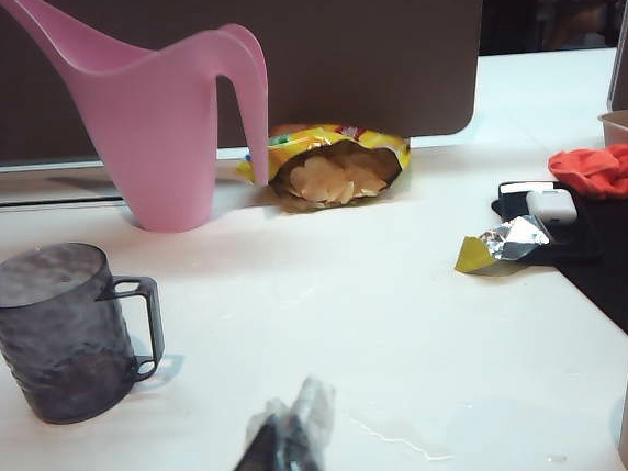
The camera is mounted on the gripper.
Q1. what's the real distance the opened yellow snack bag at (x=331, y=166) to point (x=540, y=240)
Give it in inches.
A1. 11 in

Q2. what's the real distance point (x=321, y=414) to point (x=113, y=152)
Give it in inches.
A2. 14 in

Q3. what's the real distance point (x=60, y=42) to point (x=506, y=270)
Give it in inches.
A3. 20 in

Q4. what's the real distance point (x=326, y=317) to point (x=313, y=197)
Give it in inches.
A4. 9 in

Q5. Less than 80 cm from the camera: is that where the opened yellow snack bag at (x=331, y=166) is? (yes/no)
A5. yes

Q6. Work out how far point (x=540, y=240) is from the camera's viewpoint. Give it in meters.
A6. 0.44 m

